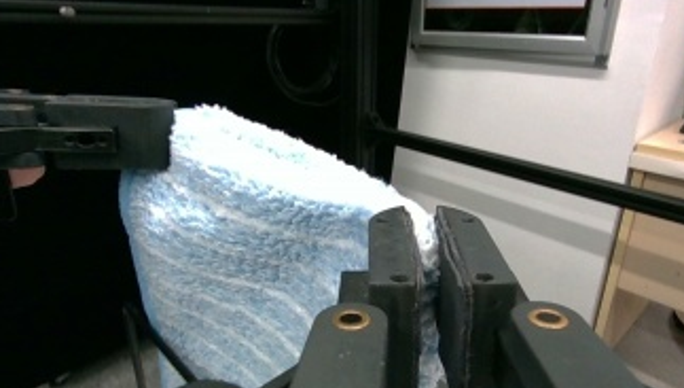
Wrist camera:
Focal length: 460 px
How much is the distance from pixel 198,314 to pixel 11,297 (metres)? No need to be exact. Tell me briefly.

The real-world distance between pixel 198,314 and pixel 11,297 is approximately 1.27 m.

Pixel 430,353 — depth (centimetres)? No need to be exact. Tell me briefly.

The depth of pixel 430,353 is 9 cm.

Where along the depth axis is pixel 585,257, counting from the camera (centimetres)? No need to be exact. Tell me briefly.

The distance between the lens and pixel 585,257 is 124 cm.

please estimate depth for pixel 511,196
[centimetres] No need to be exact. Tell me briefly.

The depth of pixel 511,196 is 139 cm.

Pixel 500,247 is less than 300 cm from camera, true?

Yes.

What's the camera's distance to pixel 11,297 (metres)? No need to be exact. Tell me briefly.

Pixel 11,297 is at a depth of 1.17 m.

